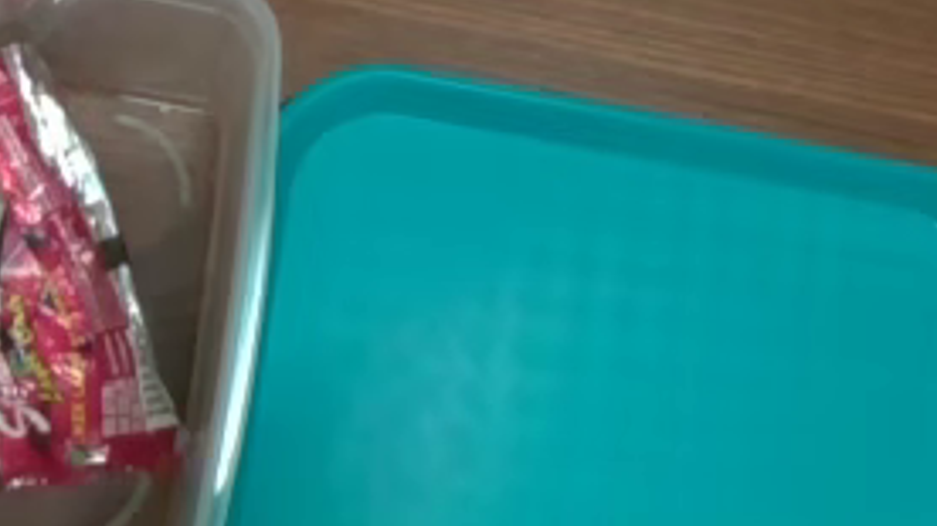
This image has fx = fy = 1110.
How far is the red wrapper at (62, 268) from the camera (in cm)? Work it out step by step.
Physical span ≈ 13.1 cm
Endpoints: (33, 59), (92, 476)
Span in pixels = √((92 − 33)² + (476 − 59)²) = 421 px
Distance from the camera = focal length × physical span / span in pixels = 1110 × 13.1 / 421 = 34.5 cm
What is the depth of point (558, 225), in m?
0.407
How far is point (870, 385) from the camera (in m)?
0.424
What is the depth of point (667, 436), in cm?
40.4
